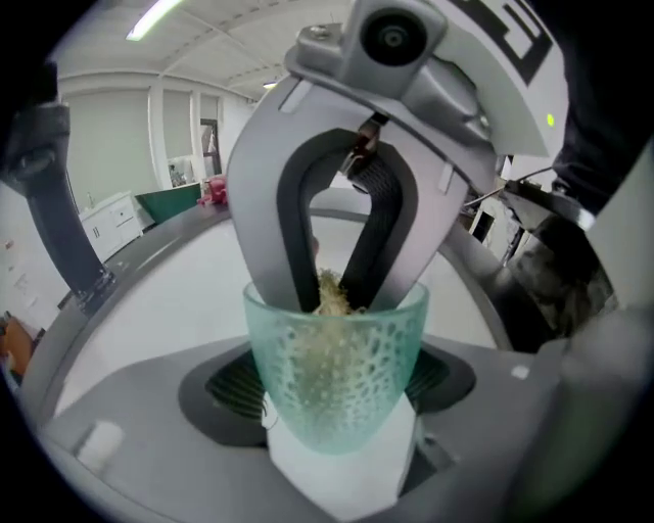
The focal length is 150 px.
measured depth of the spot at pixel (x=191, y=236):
15 cm
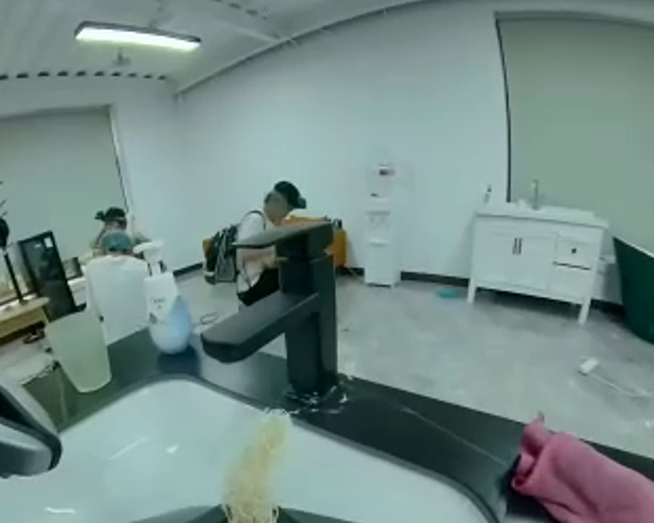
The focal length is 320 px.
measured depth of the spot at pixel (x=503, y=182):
300 cm
